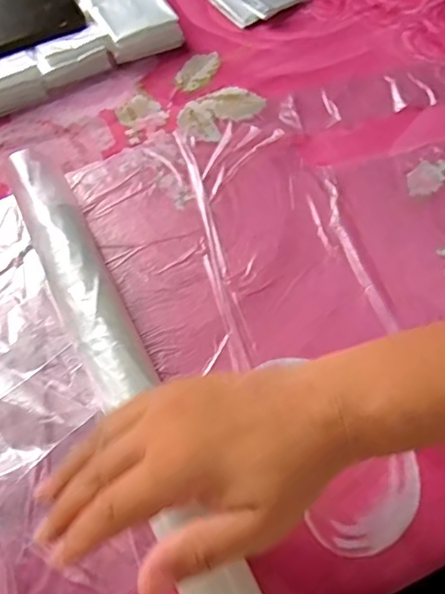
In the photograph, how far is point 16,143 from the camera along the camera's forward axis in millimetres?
433

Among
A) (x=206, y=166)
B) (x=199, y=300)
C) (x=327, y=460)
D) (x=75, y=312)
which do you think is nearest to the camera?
(x=327, y=460)

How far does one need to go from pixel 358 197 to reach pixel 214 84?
16.8 cm

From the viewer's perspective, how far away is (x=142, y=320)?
1.212 feet

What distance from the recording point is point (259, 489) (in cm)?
20.2

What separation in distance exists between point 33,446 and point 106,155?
240 mm

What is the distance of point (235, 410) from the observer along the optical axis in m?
0.220

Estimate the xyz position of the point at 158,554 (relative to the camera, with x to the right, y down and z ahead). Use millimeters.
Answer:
(-24, 96, 193)

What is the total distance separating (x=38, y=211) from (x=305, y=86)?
0.258 metres

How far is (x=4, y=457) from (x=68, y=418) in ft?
0.153

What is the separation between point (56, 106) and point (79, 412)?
0.907 ft

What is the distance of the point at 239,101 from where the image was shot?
45.6 cm

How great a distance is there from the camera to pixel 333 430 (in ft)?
0.716

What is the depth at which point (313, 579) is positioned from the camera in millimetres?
308

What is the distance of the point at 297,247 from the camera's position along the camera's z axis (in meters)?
0.395

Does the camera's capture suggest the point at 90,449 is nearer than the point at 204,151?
Yes

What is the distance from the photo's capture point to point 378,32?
493mm

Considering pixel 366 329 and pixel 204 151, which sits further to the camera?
pixel 204 151

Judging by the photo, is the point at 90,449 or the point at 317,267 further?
the point at 317,267

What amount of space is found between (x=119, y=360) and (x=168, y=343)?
0.052m

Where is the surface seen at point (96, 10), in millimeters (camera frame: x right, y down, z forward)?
(-116, -264, 474)

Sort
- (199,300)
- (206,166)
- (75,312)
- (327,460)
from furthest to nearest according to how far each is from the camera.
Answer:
(206,166)
(199,300)
(75,312)
(327,460)

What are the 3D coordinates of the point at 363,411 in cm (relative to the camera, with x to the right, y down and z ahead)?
(5.9, 4.8, 22.1)
